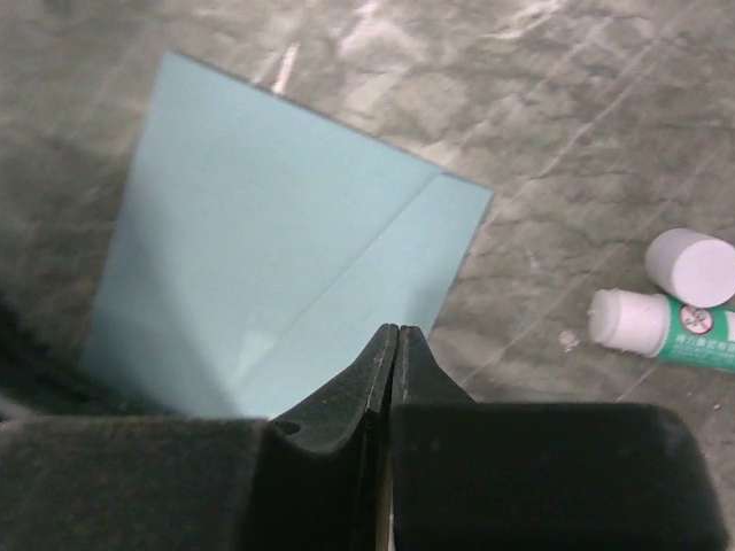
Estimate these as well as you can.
depth reading for the spot at pixel (125,47) = 16.3 cm
the spot at pixel (125,47) distance from the spot at pixel (172,250) = 6.5 cm
measured depth of the spot at pixel (433,280) = 16.3 cm
the spot at pixel (348,26) camera range = 15.0 cm
the spot at pixel (443,206) range from camera = 15.7 cm
the spot at pixel (698,198) distance from lens = 14.3 cm
the spot at pixel (443,206) to the spot at pixel (433,280) dist = 2.5 cm
